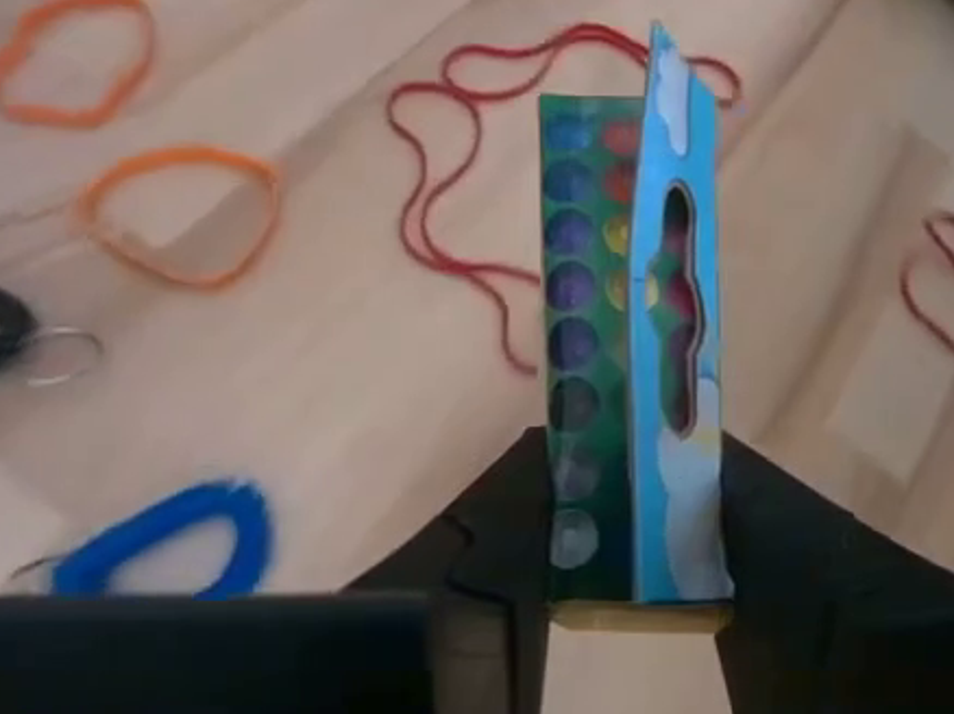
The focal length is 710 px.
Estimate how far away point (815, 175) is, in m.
0.330
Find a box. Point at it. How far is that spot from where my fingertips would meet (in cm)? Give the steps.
Where the fingertips would meet: pixel (637, 455), depth ≈ 10.9 cm
Box: pixel (630, 286), depth ≈ 7.6 cm
Forward = object depth − fingertip depth = 7.6 − 10.9 = -3.3 cm
Right of the fingertips ≈ -0.4 cm
Down from the fingertips ≈ -2.4 cm
Straight-line distance = √(forward² + right² + down²) = √((-3.3)² + (-0.4)² + (-2.4)²) = 4.1 cm
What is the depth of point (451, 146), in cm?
28.7
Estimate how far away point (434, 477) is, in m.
0.235
